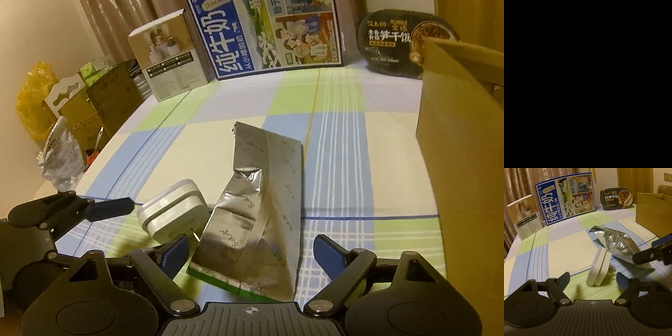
Operator: Let me check the distance from the point at (654,212) to the checked tablecloth located at (564,248).
A. 31.3 cm
B. 66.7 cm
Robot: A
Operator: Let me check the distance from the point at (662,220) to the point at (571,252).
A. 200.1 cm
B. 55.7 cm
C. 105.6 cm
D. 29.4 cm
Robot: D
Operator: Let me check the distance from the point at (528,195) to the point at (524,215).
A. 6.0 cm
B. 21.2 cm
C. 11.3 cm
D. 3.2 cm
Robot: C
Operator: Let me check the distance from the point at (565,283) to the point at (652,202).
A. 271.5 cm
B. 32.4 cm
C. 133.6 cm
D. 65.7 cm
Robot: B
